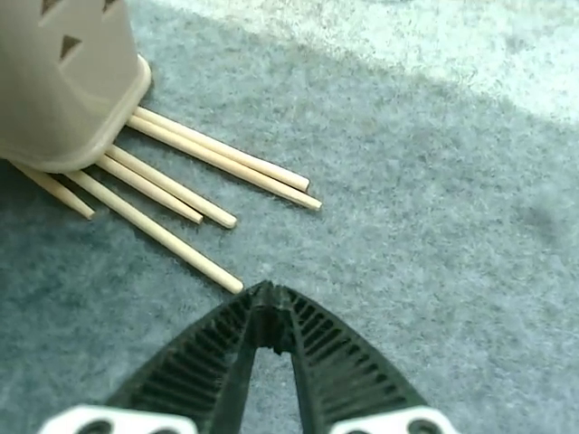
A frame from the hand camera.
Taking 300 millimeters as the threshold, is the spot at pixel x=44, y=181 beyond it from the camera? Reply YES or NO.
NO

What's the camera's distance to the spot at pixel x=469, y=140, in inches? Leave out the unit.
7.8

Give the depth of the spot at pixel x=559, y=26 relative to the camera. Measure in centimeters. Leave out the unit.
22.7

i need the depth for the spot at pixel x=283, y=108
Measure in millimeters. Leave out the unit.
196

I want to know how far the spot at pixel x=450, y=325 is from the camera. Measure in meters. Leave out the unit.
0.172

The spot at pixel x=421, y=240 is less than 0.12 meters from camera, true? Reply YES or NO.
NO

